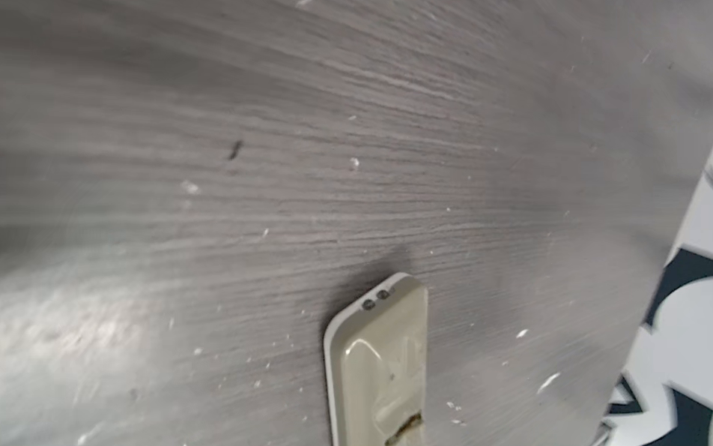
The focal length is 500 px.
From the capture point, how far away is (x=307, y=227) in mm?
168

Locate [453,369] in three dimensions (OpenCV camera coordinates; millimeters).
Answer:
(55, 78, 289)

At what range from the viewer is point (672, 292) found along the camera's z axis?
67.5cm

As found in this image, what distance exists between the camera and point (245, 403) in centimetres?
17.5

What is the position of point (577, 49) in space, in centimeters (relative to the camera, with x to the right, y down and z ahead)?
(11.5, -8.4, 26.8)

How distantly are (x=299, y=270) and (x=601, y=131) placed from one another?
0.246m

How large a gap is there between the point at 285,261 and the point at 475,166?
108 millimetres

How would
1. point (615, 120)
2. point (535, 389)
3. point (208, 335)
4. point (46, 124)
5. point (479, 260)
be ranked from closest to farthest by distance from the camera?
point (46, 124), point (208, 335), point (479, 260), point (615, 120), point (535, 389)

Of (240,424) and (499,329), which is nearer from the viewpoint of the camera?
(240,424)

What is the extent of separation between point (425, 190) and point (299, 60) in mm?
87

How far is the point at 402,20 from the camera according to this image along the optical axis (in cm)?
16.8

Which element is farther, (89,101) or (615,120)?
(615,120)

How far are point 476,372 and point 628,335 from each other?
377 mm

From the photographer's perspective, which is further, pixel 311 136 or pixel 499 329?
pixel 499 329

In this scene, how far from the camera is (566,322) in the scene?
1.346 ft

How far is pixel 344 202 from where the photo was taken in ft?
0.582

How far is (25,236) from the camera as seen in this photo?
0.107 meters

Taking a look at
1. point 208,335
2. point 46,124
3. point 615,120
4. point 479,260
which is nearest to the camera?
point 46,124

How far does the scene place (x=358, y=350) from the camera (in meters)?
0.183

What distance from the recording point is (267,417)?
0.186 meters

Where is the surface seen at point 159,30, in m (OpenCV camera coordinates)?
(-0.045, -0.041, 0.113)

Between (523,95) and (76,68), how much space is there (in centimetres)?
19.7

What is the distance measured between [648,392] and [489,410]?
1.514ft
